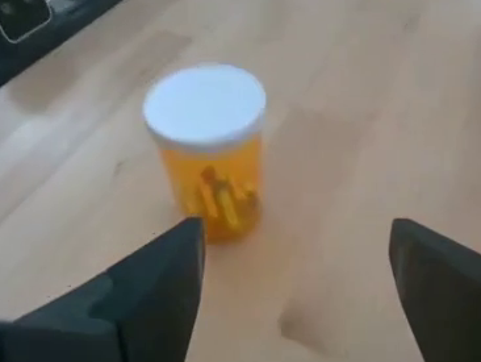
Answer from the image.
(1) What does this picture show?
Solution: An orange, see-through pill bottle with a white lid and some small items inside stands on a wooden surface, with dark gripper fingers at the bottom of the view.
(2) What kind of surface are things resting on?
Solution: They are on a light wooden surface.
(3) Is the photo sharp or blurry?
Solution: Somewhat blurry
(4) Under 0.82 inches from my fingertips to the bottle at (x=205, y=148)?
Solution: No
